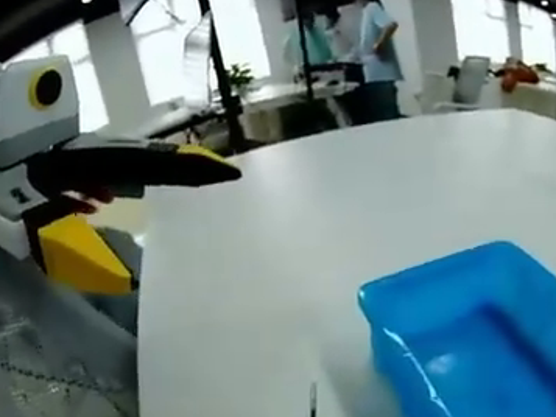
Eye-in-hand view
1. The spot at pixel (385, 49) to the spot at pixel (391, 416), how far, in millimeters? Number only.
2150
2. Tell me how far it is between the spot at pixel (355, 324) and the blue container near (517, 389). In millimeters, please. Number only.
123
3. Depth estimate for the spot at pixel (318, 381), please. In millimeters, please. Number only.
181
